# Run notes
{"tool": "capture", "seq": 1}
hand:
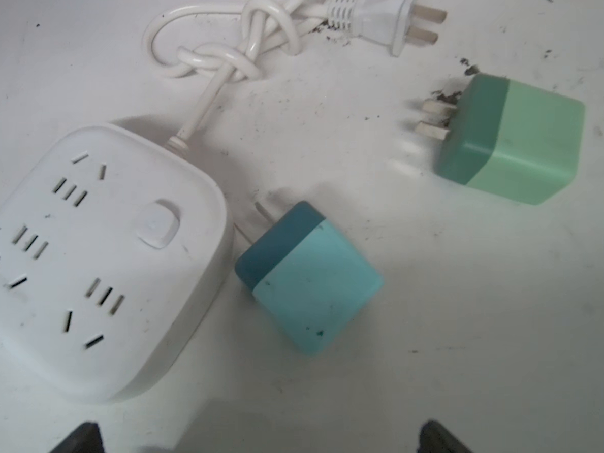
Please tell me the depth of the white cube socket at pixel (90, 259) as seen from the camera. roughly 125 mm
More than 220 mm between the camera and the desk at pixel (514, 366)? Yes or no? no
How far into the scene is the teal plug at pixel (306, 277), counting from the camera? roughly 129 mm
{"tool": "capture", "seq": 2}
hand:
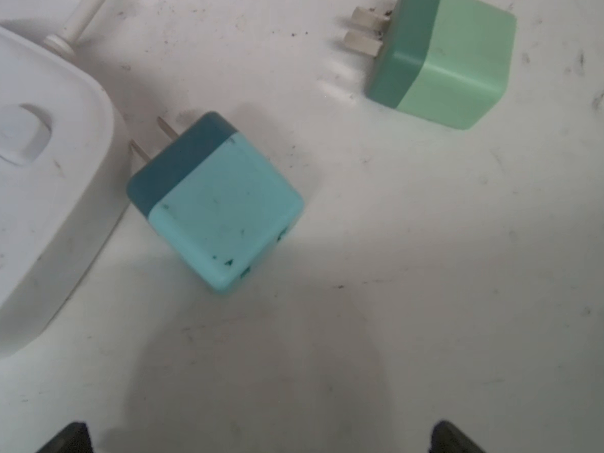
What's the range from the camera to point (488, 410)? roughly 124 mm
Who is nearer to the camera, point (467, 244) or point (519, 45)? point (467, 244)
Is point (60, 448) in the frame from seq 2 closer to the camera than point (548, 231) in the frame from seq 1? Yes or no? yes
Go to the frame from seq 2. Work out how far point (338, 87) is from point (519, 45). roughly 91 mm
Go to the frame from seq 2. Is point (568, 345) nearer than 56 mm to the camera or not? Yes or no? no
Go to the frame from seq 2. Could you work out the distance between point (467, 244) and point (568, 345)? roughly 48 mm
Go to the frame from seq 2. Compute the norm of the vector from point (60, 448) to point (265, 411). roughly 60 mm
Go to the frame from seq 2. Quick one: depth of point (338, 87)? roughly 156 mm
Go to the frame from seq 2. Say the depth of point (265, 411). roughly 111 mm
